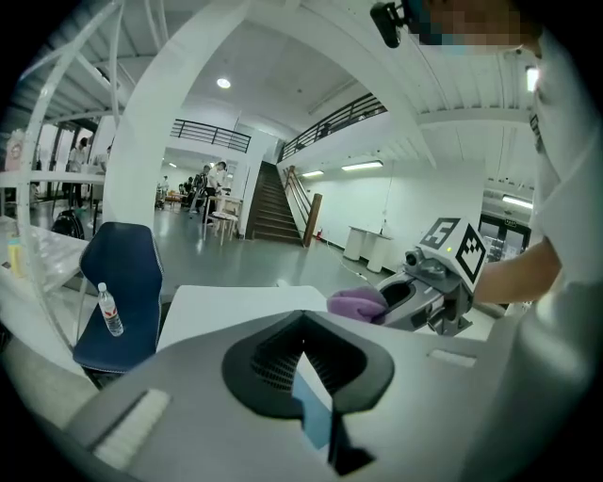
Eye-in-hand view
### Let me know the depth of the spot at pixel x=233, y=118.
Roughly 440.9 cm from the viewpoint.

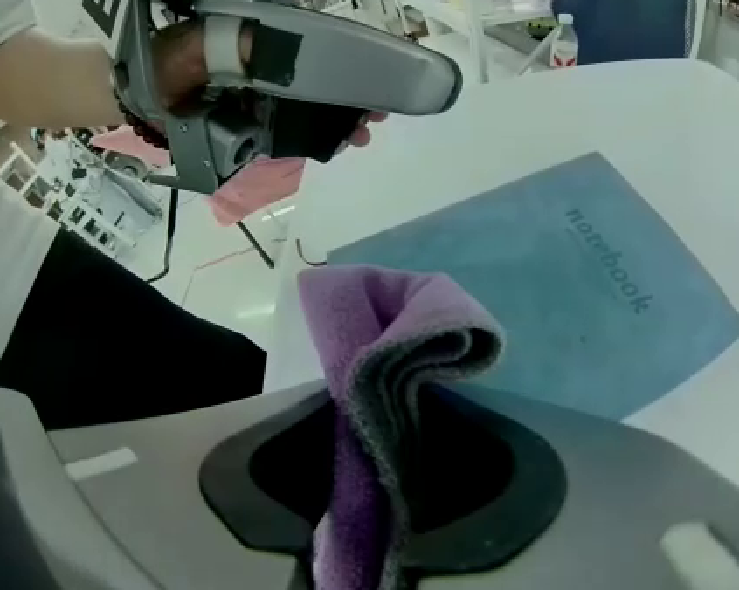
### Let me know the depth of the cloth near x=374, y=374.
Roughly 9.0 cm from the viewpoint.

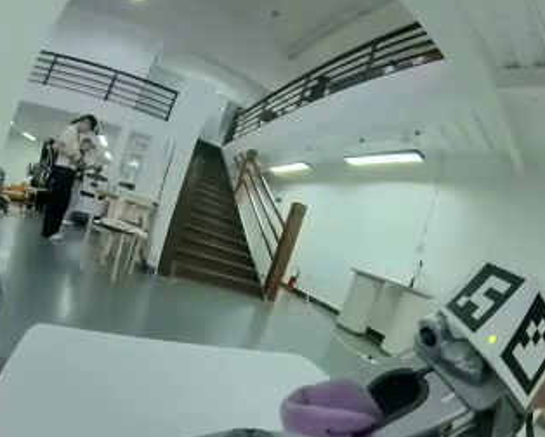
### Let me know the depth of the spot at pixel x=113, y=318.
Roughly 139.2 cm from the viewpoint.

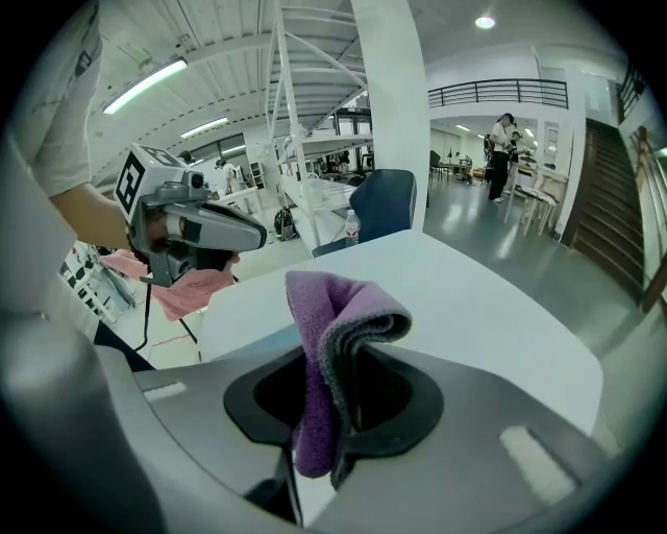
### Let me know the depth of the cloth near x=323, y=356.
Roughly 8.0 cm from the viewpoint.

